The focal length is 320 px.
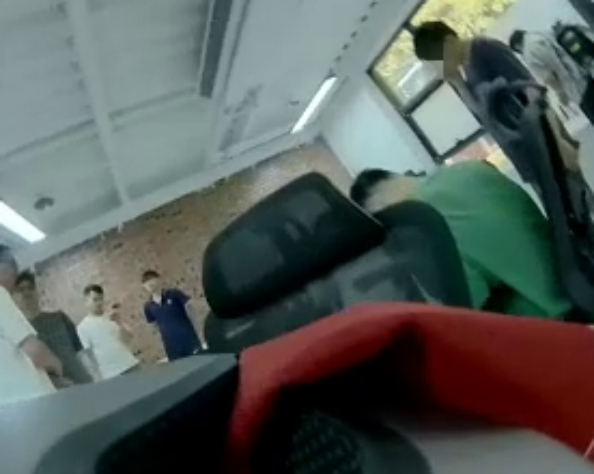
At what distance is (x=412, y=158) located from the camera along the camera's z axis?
170.57 inches

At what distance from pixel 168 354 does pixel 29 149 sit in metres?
2.308

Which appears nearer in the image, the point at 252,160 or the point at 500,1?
the point at 500,1

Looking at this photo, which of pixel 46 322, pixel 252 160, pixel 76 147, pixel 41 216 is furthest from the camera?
pixel 252 160

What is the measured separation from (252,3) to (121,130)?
172.8 cm

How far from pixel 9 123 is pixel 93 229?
6.966 ft

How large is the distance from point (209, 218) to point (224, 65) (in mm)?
2380

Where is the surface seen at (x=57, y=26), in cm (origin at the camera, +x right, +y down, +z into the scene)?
(-145.2, -127.2, 140.3)

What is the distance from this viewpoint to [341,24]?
10.960ft

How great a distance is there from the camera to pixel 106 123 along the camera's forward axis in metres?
2.311

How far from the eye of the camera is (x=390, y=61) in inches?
156.52

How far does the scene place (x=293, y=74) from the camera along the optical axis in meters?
3.569

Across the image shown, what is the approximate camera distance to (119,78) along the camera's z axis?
2.170m

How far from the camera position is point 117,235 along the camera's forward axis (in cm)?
383.5

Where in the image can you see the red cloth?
(463,352)

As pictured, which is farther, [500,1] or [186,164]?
[186,164]

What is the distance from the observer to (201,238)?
4248 millimetres

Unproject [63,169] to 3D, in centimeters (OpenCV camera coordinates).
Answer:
(-235.2, -64.4, 271.6)
